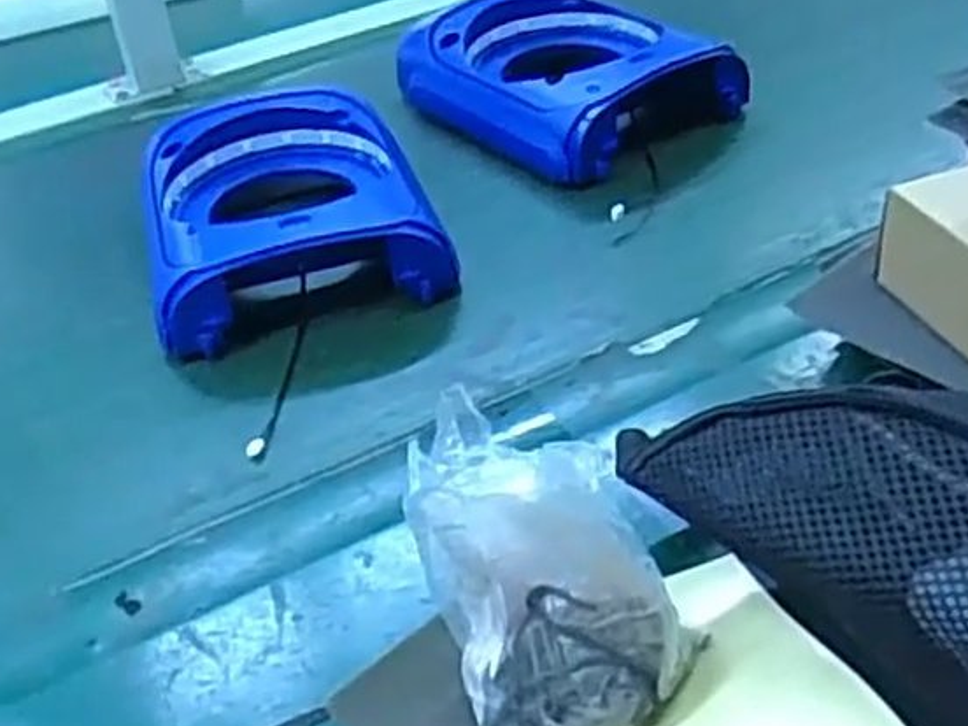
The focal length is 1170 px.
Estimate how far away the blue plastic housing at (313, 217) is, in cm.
73.7
